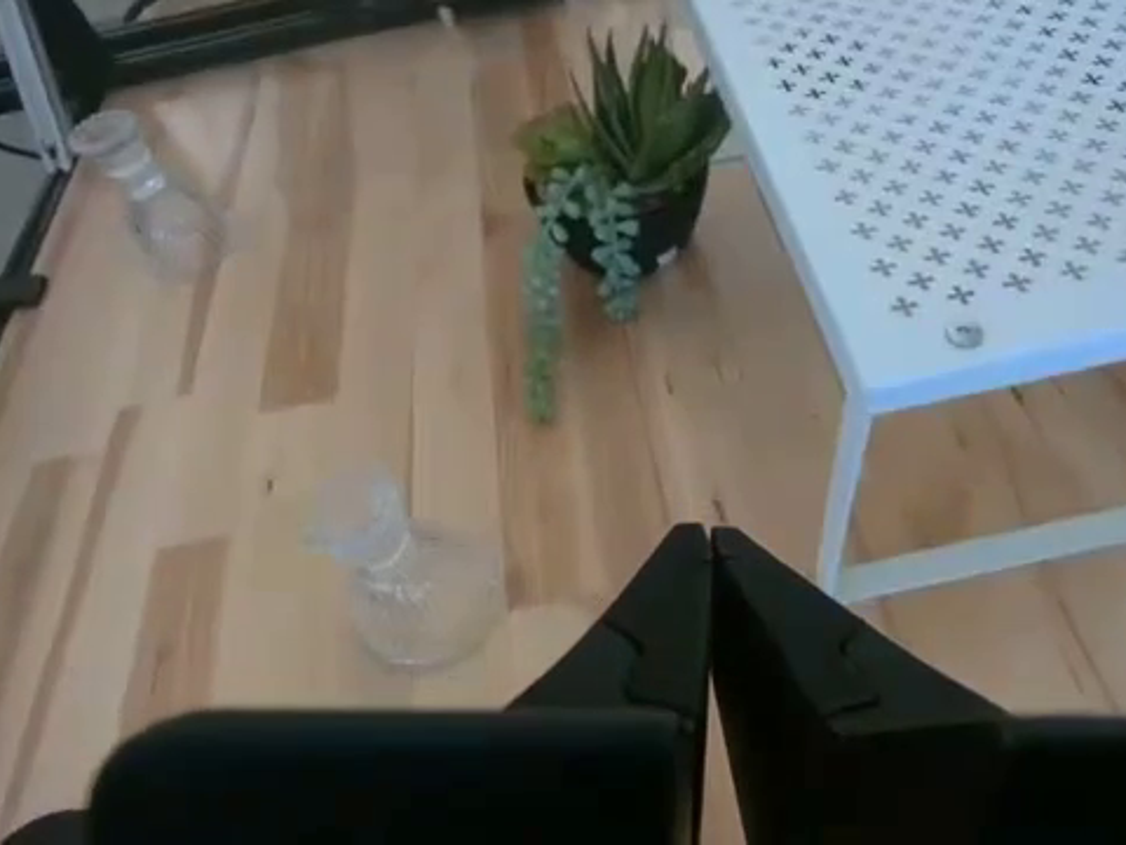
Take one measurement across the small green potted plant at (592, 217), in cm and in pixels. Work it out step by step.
Real size ≈ 8.8 cm
Edge pixels: (526, 168), (661, 267)
Size in pixels = sqrt((661 - 526)^2 + (267 - 168)^2) = 167 px
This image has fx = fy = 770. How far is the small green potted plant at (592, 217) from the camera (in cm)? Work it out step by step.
Distance = focal length * real size / size in pixels = 770 * 8.8 / 167 = 40.6 cm
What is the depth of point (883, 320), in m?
0.21
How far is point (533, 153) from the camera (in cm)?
40.7
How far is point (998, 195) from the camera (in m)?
0.23
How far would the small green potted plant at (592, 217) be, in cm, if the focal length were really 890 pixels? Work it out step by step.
Distance = focal length * real size / size in pixels = 890 * 8.8 / 167 = 46.9 cm
